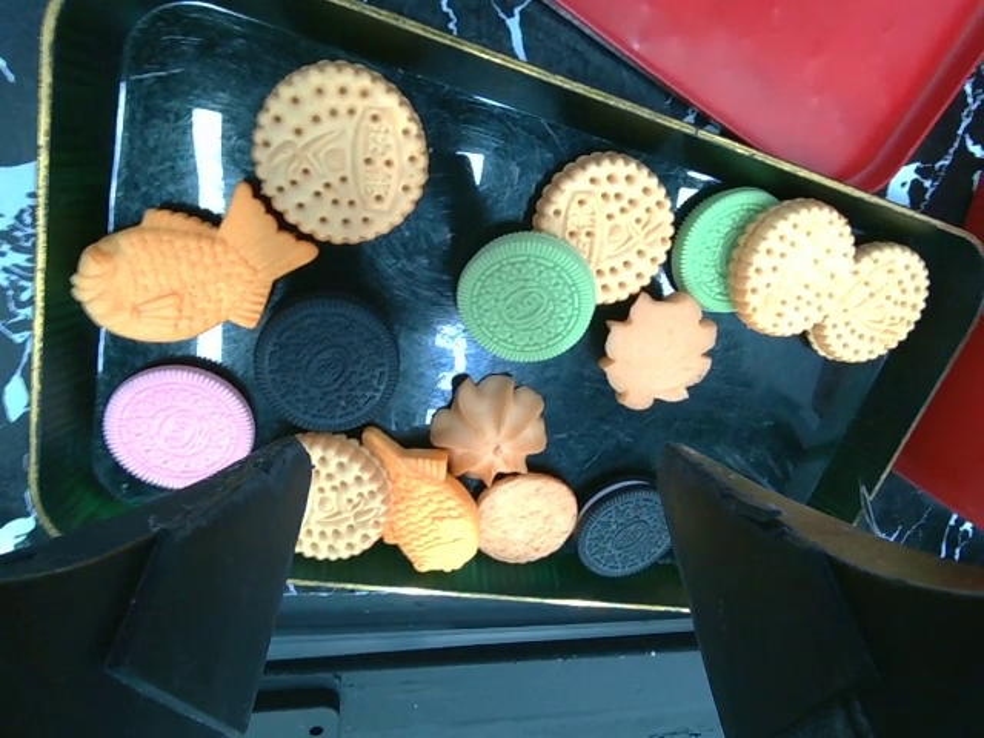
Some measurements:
Query: What 3D move in camera directions (left/right, up/down, forward/back) takes the tan shell-shaped cookie near column 880, row 308 to the position of the orange flower-shaped cookie near column 654, row 349? Report lengths in inches. Positive means right and up and forward.
Result: (-3.6, -0.7, -0.7)
Query: In this photo, which way must the orange flower-shaped cookie near column 654, row 349 travel vertically to reach the tray near column 156, row 88: up or down?
Result: up
Query: Gripper needs to line up with the tray near column 156, row 88. Right or left?
Result: left
Query: Does pushing the gripper 1 inch ahead make its fingertips overshoot the tray near column 156, row 88?
Result: Nope
